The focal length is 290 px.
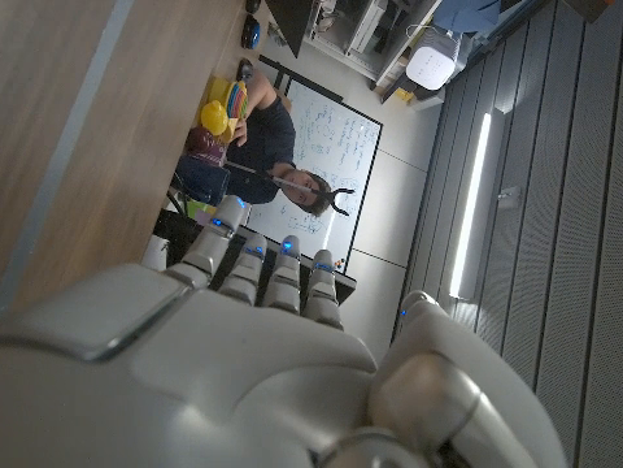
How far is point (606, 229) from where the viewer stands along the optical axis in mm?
1133

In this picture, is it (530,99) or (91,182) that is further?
(530,99)

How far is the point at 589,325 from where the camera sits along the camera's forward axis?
109.5cm

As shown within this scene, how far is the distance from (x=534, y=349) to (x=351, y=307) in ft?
4.336

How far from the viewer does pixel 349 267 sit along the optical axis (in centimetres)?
240.6

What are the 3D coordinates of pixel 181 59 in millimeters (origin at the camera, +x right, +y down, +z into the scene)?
(-166, -209, 398)

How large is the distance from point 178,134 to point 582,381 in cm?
161.1

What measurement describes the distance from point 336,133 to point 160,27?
2.018 m

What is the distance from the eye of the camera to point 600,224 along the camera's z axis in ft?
3.824

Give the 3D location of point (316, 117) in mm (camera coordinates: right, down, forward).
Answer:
(48, -813, 2210)

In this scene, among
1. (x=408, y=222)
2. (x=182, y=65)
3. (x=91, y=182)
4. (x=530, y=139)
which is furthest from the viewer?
(x=408, y=222)

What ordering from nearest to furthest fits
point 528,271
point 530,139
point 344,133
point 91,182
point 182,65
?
point 91,182
point 182,65
point 528,271
point 530,139
point 344,133

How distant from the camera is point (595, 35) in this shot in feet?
4.744

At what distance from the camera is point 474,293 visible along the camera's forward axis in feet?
5.681

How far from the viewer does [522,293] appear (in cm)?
142.5

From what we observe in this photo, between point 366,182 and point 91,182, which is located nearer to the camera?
point 91,182

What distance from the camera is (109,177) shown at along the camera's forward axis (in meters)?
0.311

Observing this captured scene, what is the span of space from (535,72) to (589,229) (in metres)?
1.150

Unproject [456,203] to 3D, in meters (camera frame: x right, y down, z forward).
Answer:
(1.148, -0.221, 2.165)

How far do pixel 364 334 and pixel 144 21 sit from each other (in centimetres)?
238.6

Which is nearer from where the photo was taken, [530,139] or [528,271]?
[528,271]

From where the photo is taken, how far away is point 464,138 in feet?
7.579

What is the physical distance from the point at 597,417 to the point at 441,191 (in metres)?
1.718
